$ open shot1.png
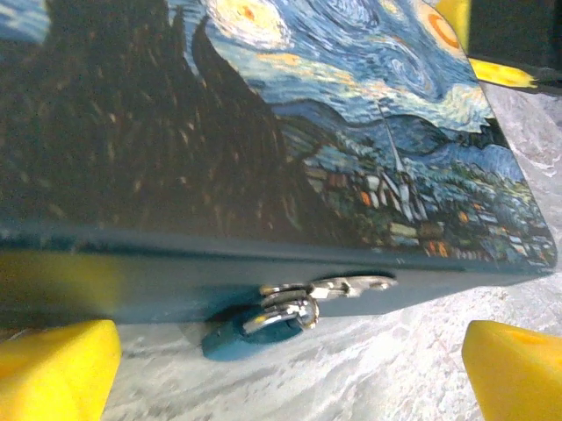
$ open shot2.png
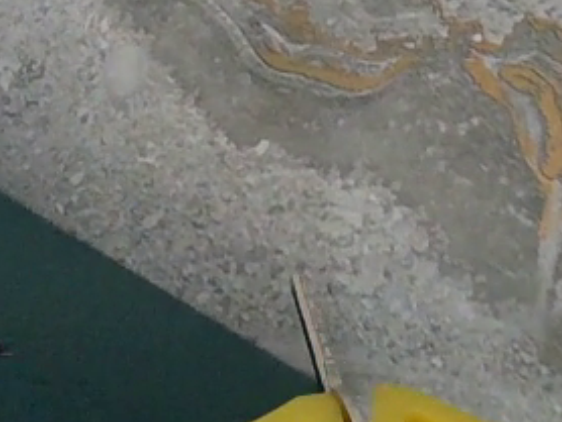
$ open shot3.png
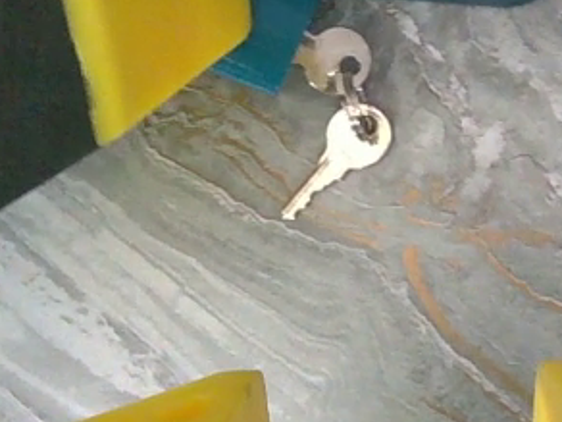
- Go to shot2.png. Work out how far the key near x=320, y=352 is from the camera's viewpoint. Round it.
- Somewhere near 6in.
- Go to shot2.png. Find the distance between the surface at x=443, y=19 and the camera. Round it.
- Its depth is about 6in.
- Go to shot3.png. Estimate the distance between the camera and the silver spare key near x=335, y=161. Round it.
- It's roughly 6in from the lens.
